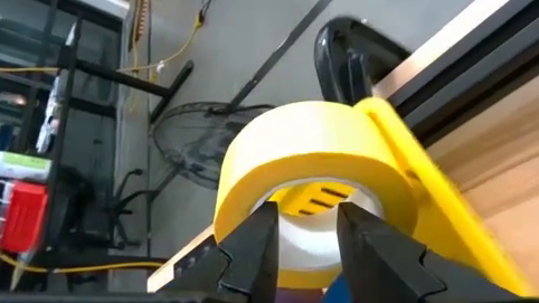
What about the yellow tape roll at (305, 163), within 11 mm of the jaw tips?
no
